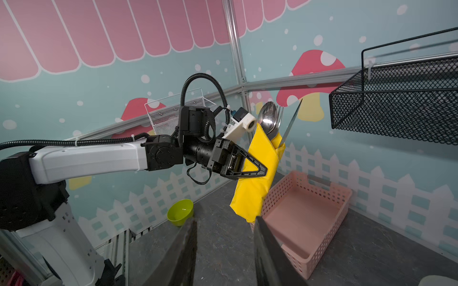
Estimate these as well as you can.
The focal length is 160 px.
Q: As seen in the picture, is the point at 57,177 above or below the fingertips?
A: above
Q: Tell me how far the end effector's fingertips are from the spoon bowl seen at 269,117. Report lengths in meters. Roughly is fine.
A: 0.27 meters
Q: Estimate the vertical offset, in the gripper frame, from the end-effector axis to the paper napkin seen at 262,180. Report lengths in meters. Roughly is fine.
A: 0.11 meters down
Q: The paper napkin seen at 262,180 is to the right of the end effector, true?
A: yes
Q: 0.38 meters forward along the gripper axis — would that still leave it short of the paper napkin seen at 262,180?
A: no
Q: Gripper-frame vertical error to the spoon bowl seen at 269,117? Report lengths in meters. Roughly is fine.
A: 0.03 meters down
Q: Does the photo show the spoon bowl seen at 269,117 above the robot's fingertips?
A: yes
